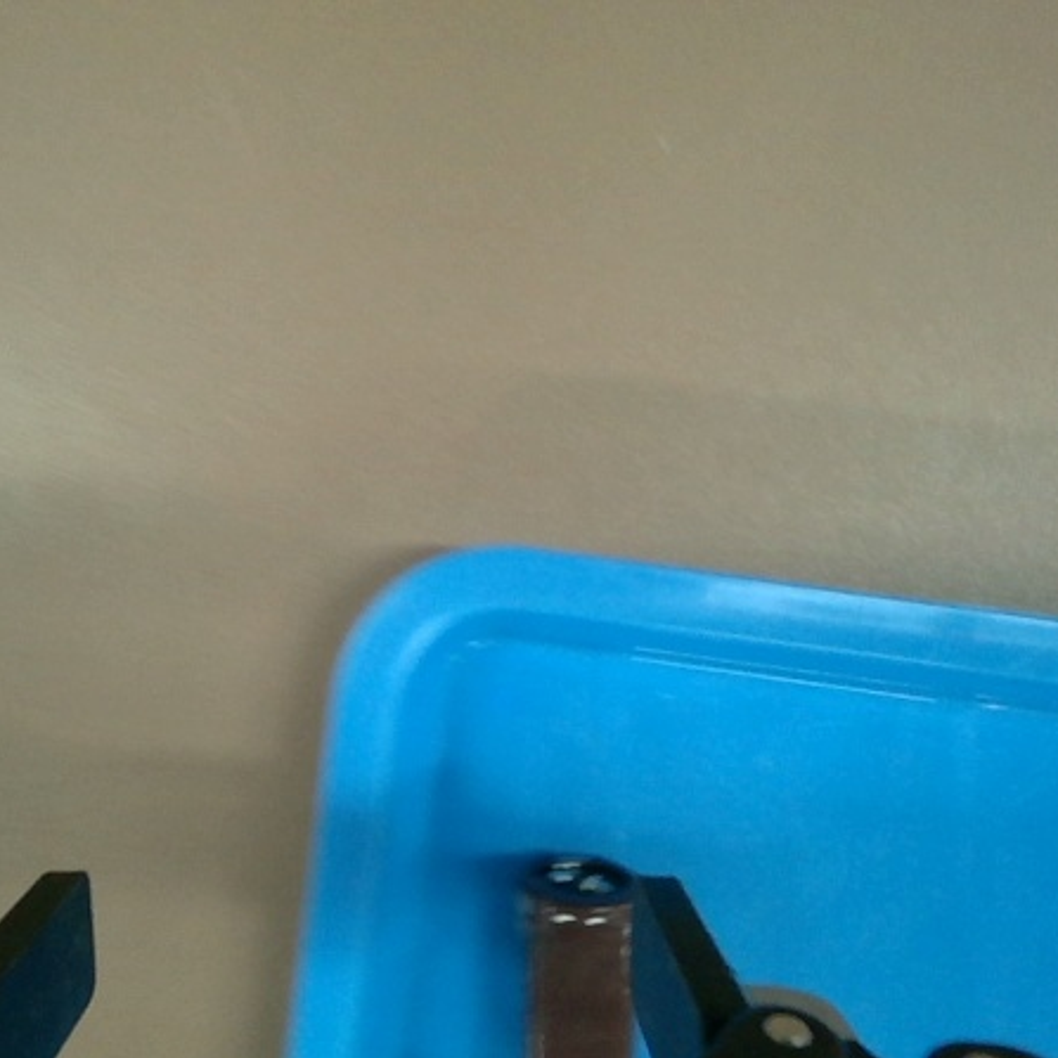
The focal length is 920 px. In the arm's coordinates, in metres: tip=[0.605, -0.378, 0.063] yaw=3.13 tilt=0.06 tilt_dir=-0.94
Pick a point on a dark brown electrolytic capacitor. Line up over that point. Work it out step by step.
Dark brown electrolytic capacitor: pixel (576, 1007)
Going straight down, the gripper lands at: (378, 857)
Offset right in the image ≈ 0.043 m
Offset up in the image ≈ -0.034 m
Image right, in the arm's axes = (cos(yaw), sin(yaw)) = (cos(3.13), sin(3.13)) = (-1.000, 0.012)
Image up, in the arm's axes = (-sin(yaw), cos(yaw)) = (-0.012, -1.000)
Move = offset right × image right + offset up × image up = 0.043 × (-1.000, 0.012) + (-0.034) × (-0.012, -1.000) = (-0.043, 0.035) m
Target = tip + move = (0.605, -0.378) + (-0.043, 0.035) = (0.562, -0.343) m
Length of the move = √((-0.043)² + 0.035²) = 0.055 m
Lined up to begin with (within 0.02 m)? 0.055 ≥ 0.02, so no
